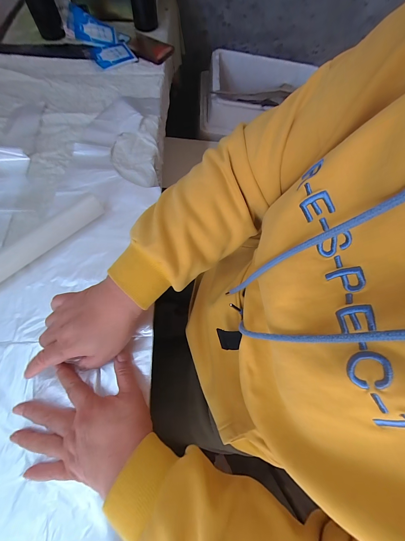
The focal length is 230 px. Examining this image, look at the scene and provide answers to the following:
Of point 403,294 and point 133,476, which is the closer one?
point 403,294

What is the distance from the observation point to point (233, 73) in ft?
2.665

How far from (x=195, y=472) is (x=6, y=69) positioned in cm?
81.0

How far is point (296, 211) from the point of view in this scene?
0.645ft

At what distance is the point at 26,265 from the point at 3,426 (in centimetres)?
21.6

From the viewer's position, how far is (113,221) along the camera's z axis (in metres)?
0.399

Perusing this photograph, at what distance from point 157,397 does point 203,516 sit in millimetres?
204

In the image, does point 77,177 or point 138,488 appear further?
point 77,177

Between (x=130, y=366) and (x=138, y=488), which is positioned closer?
(x=138, y=488)

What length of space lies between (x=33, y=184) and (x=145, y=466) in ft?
1.530

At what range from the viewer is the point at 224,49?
30.07 inches

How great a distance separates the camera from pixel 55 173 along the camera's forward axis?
43.4cm

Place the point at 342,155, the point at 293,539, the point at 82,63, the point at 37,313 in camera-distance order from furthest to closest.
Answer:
1. the point at 82,63
2. the point at 37,313
3. the point at 293,539
4. the point at 342,155

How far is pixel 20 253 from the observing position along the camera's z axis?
1.217 feet

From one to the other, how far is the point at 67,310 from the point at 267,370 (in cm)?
24.7

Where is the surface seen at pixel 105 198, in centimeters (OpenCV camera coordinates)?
(-17.1, -12.7, 41.2)

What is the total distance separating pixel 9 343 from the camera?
324mm

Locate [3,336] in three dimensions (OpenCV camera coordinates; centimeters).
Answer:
(-27.9, 9.2, 32.8)

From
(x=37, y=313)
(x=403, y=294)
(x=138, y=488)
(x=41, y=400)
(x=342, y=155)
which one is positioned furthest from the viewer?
(x=37, y=313)

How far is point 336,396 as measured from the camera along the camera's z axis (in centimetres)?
15.6

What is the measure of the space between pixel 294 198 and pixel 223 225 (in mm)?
98

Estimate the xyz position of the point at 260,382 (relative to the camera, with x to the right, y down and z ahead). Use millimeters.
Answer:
(59, 113, 237)

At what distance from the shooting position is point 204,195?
267mm
